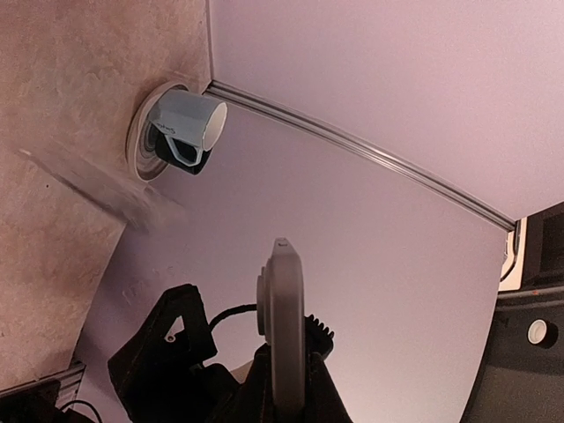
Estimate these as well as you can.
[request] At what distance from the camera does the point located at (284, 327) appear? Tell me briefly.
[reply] It's about 7.1 cm away.
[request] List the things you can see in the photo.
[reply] A light mug, a round dish, a mottled surface, pale panels with a metal strip, a black cable and black gripper parts.
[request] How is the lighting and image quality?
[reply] The light is dim with a pinkish tint, and there is a blurry streak on the left side.
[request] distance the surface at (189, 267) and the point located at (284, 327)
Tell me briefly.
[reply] ~60.3 cm
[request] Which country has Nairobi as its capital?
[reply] Nairobi is the capital of Kenya.
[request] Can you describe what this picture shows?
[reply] A tilted view shows a pale mug lying on its side by a round dish on a mottled surface, with pale panels behind it and black gripper parts with a light-coloured upright piece at the bottom.
